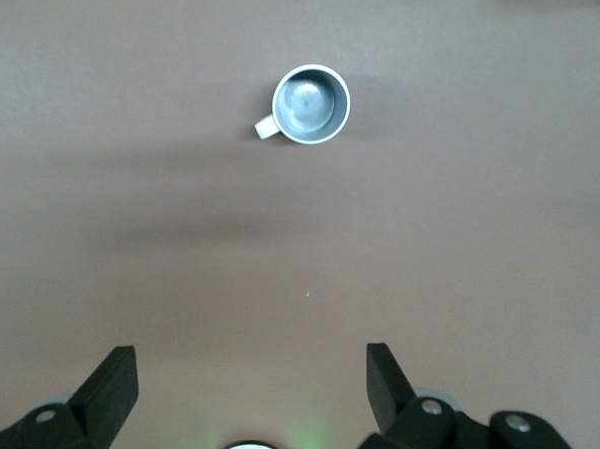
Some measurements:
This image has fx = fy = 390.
The forward offset of the cup from the gripper's fingertips along the gripper's pointing direction is 36.1 cm.
To line the gripper up with the cup, it should move 5.6 cm right and 15.5 cm up.
